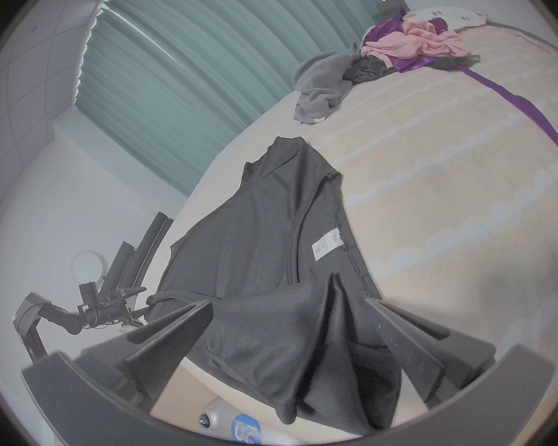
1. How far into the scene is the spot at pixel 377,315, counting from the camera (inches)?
About 2.8 in
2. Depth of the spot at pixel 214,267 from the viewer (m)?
About 0.275 m
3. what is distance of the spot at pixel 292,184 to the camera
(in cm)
About 23.6 cm
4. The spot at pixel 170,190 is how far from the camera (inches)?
About 94.5 in
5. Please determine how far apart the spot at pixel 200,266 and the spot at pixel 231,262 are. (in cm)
About 11.7 cm
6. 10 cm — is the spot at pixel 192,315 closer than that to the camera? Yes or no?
Yes
